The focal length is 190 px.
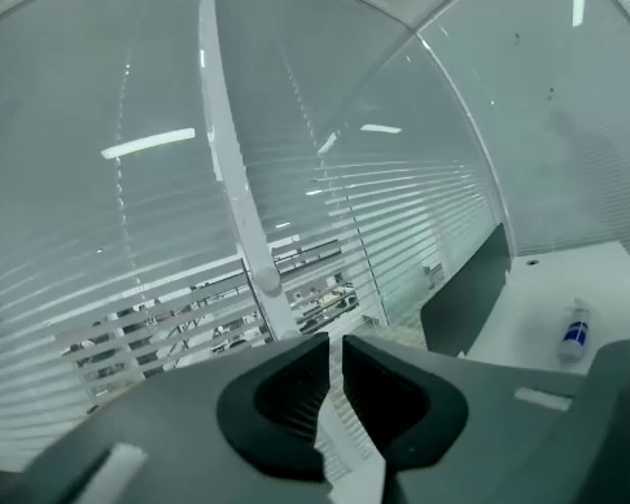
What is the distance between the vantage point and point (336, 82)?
0.392m

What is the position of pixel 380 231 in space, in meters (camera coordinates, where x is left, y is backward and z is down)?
(-0.136, -0.391, -0.043)

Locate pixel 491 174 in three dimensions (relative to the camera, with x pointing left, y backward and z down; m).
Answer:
(-0.975, -0.790, -0.425)

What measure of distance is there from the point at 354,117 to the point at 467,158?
650 mm

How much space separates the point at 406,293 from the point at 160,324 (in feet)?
1.433

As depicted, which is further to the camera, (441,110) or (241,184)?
(441,110)

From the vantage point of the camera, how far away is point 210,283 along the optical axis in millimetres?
245

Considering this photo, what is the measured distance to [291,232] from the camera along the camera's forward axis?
0.309 metres

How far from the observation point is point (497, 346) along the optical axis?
39.6 cm

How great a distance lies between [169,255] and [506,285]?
106.9cm

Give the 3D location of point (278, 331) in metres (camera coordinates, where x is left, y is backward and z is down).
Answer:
(0.053, -0.270, 0.113)

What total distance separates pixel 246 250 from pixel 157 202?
140 mm

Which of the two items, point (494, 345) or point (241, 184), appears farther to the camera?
point (494, 345)

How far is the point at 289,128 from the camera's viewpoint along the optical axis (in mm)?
328

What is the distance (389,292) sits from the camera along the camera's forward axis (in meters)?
0.379

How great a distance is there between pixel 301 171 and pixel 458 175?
2.096 ft

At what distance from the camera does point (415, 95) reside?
1.813ft

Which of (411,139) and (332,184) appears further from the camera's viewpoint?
(411,139)

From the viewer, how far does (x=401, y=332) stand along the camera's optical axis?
0.376 meters

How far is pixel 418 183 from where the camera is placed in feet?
1.543

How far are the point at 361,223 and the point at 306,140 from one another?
193mm

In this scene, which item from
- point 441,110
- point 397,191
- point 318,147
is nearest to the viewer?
point 318,147

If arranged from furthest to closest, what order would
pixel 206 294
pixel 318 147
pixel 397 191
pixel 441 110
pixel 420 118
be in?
pixel 441 110
pixel 420 118
pixel 397 191
pixel 318 147
pixel 206 294
